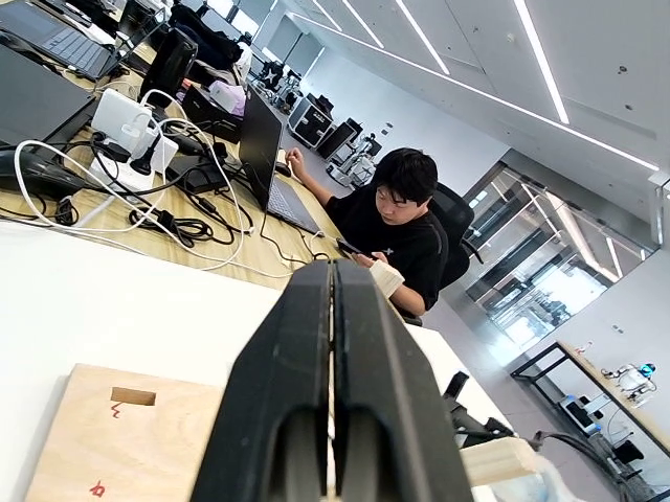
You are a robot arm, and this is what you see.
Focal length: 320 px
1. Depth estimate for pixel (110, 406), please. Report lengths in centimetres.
26.6 centimetres.
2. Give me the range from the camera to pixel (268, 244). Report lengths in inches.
29.4 inches or so.
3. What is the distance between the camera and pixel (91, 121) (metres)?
It's about 0.557 metres away.
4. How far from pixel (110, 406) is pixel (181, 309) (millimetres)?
About 163 millimetres apart.
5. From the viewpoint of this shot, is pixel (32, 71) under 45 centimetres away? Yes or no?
No.
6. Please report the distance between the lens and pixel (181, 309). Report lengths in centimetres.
It's roughly 41.8 centimetres from the lens.
